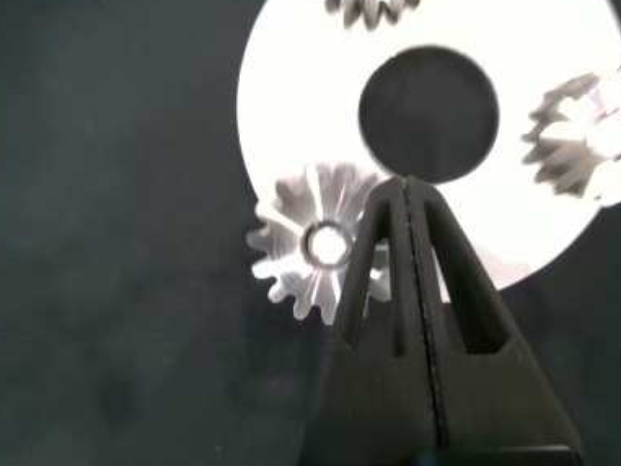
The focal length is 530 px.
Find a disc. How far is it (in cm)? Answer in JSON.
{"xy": [514, 8], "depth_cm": 17.9}
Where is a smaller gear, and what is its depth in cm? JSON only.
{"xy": [603, 136], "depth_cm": 16.1}
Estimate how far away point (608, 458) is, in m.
0.20
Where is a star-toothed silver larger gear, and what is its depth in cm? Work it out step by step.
Location: (310, 217)
Edge pixels: (283, 298), (327, 165)
Size in pixels = √((327 − 283)² + (298 − 165)²) = 140 px
Real size ≈ 4.8 cm
Depth = focal length × real size / size in pixels = 530 × 4.8 / 140 = 18.2 cm
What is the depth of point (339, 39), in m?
0.18
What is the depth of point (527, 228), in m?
0.19
